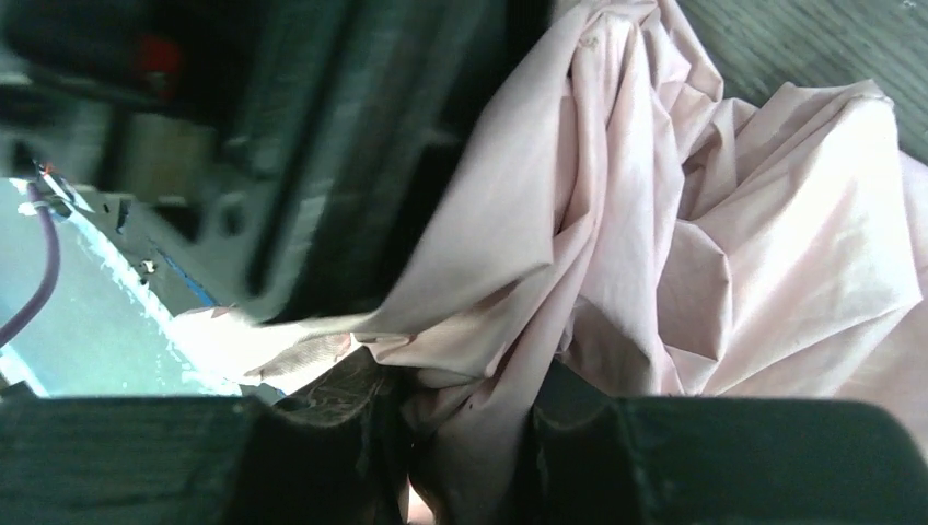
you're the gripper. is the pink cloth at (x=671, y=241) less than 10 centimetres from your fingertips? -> yep
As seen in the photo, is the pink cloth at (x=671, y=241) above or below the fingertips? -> above
